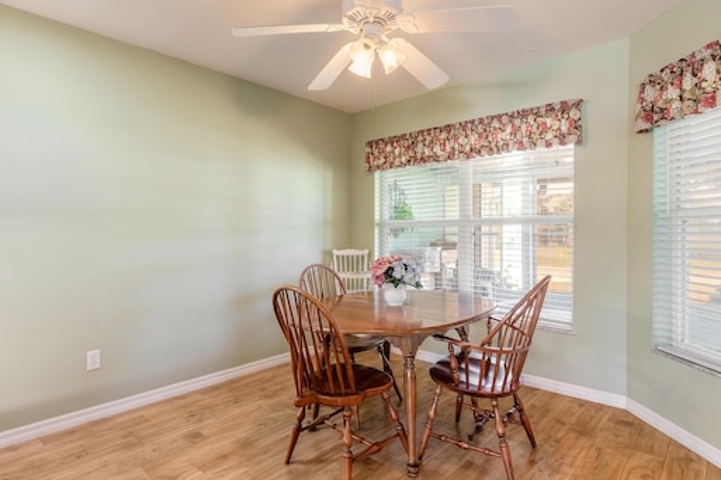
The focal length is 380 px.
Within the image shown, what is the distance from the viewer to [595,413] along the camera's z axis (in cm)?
257

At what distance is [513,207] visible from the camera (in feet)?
10.5

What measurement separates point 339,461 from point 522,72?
305 cm

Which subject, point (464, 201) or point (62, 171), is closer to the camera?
point (62, 171)

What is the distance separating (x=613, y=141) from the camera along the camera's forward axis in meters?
2.65

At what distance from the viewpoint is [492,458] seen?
2.07 m

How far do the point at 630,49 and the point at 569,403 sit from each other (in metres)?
2.48

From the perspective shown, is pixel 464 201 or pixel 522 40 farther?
pixel 464 201

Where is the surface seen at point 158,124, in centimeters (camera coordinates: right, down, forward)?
(-148, -86, 283)

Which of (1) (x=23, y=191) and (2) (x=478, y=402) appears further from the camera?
(2) (x=478, y=402)

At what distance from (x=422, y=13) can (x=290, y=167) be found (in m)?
2.25

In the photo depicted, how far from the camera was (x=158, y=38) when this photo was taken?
8.54ft

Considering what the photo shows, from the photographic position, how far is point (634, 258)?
8.39 feet

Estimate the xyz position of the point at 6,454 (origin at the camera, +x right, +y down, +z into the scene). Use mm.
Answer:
(-1935, 1169, 2156)

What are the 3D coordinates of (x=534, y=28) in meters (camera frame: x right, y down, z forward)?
(1.13, -1.37, 2.44)

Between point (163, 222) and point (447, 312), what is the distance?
2.13m

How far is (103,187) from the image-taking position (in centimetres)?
258

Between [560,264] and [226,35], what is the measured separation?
2912 millimetres

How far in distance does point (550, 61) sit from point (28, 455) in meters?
4.19

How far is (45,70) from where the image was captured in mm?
2343

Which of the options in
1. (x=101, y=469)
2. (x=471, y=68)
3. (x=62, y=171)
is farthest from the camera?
(x=471, y=68)

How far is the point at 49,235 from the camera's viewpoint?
2.37 meters

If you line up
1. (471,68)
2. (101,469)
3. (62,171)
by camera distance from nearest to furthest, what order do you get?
(101,469) < (62,171) < (471,68)
